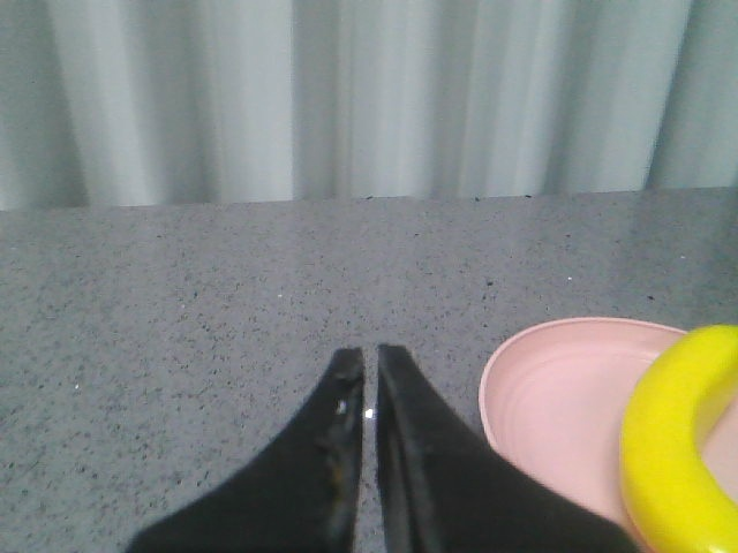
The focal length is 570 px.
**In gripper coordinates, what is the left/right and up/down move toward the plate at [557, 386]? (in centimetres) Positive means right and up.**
(11.8, -12.7)

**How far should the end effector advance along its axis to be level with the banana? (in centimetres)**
8.6

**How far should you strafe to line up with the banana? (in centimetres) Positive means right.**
12.8

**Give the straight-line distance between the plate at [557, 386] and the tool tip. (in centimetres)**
26.5

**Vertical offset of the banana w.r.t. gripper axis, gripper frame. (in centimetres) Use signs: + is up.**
-10.9

